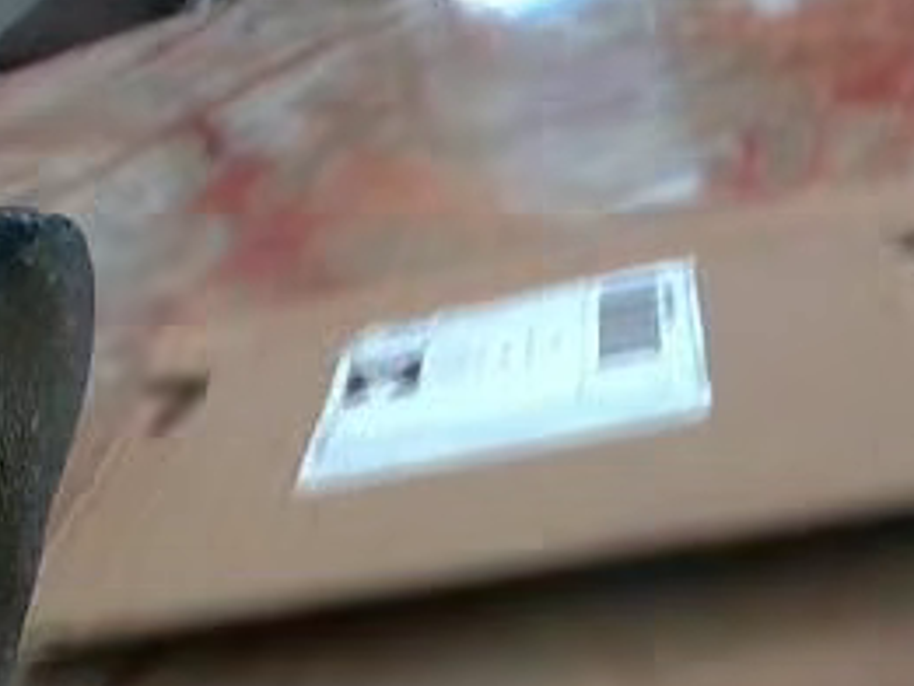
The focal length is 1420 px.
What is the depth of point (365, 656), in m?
0.31
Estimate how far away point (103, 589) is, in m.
0.35
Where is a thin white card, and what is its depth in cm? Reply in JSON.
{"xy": [565, 365], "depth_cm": 37.0}
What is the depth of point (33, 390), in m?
0.09
